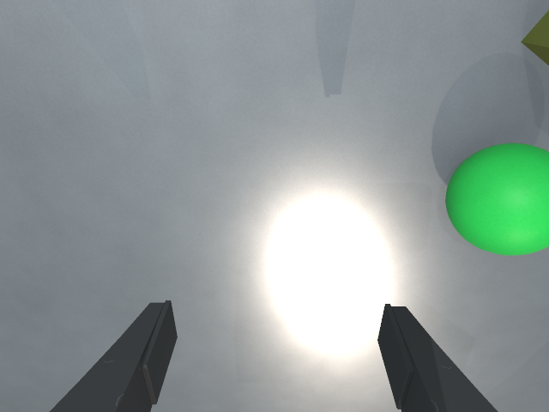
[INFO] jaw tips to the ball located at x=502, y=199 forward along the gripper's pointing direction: 2.8 cm
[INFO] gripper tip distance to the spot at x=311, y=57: 9.3 cm
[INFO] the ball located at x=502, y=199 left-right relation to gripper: right
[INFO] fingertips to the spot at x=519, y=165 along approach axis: 3.5 cm
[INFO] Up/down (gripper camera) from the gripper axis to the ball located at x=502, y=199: up
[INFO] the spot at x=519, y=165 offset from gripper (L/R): 8.1 cm right
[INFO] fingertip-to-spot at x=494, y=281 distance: 13.8 cm
